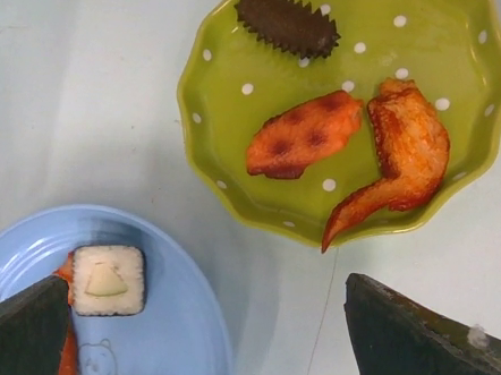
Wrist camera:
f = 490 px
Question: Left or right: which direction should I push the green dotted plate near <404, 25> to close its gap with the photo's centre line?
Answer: left

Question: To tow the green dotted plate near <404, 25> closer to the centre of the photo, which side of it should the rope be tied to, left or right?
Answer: left

